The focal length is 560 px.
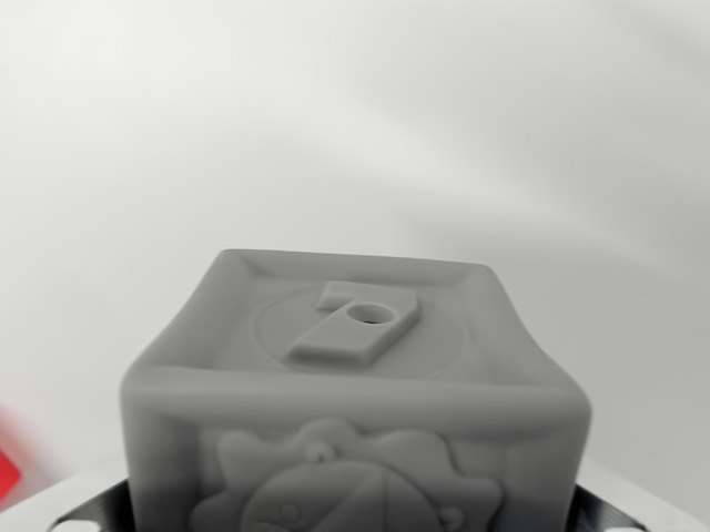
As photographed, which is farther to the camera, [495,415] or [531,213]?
[531,213]

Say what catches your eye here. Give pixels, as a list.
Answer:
- grey cube (355, 378)

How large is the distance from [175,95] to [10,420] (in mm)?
142

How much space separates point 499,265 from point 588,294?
3.5 centimetres

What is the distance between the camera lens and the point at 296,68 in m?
0.185

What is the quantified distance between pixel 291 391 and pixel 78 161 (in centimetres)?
16.2

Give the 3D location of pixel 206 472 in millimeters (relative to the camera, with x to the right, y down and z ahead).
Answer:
(-20, 26, 72)

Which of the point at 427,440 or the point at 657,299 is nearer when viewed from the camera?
the point at 427,440

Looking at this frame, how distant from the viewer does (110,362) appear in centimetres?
21.3

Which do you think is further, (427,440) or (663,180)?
(663,180)

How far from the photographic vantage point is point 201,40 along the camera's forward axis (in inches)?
7.19

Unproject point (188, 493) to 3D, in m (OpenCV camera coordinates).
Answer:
(-0.023, 0.029, 0.074)

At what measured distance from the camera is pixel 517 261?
0.667ft

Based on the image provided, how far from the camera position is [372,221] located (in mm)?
199

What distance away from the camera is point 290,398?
68 millimetres

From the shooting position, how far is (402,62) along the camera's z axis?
185mm

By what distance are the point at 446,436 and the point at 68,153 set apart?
6.90 inches

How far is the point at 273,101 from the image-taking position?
0.188 meters
